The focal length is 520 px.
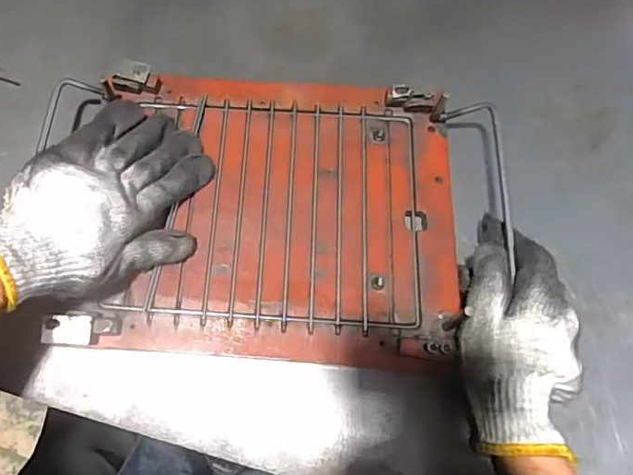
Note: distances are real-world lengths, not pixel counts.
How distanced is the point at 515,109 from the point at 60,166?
1.287ft

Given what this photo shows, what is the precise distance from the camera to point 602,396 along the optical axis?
16.03 inches

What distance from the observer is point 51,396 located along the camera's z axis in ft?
1.222

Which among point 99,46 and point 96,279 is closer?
point 96,279

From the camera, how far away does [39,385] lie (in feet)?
1.222

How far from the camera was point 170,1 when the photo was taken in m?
0.507

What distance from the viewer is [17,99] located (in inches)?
17.60

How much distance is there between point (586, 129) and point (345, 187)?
0.230 metres

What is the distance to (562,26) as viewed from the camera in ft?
1.802

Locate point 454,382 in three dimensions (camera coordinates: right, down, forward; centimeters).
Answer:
(9.7, 10.3, 38.9)

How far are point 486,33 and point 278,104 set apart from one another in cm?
23.2

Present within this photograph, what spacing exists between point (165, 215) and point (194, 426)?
0.162 metres

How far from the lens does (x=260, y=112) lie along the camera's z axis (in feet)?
1.484

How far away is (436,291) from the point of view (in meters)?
0.411

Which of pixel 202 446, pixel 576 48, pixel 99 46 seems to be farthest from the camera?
pixel 576 48

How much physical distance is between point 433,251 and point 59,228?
0.278 metres

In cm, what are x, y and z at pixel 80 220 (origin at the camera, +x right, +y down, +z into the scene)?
(-15.7, -1.1, 33.0)

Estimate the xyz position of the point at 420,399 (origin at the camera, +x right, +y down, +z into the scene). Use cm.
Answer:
(7.3, 11.6, 38.7)

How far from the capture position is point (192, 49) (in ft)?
1.620

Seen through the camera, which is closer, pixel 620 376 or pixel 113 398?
pixel 113 398

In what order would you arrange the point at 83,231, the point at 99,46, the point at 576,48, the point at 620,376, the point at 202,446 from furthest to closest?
1. the point at 576,48
2. the point at 99,46
3. the point at 620,376
4. the point at 202,446
5. the point at 83,231
